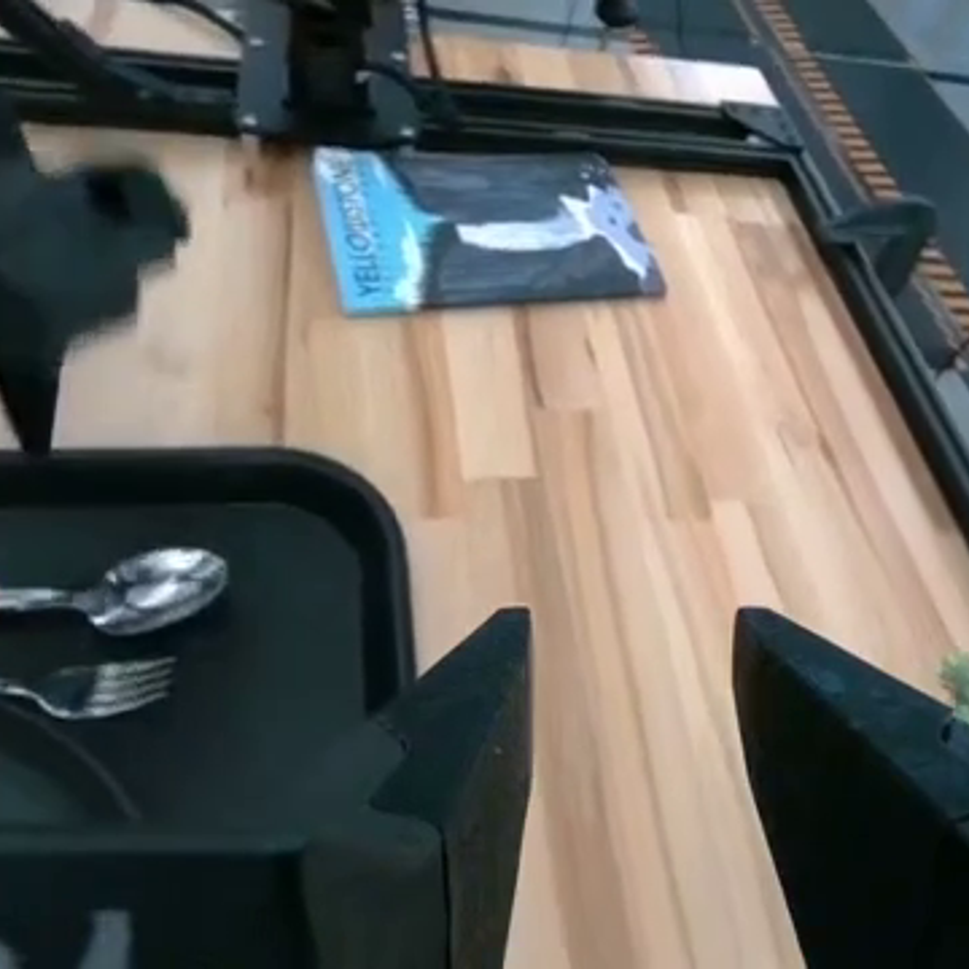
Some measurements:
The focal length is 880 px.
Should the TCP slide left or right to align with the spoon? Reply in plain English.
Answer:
Hmm, left.
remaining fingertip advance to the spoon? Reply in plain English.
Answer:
The spoon is 10.0 inches ahead.
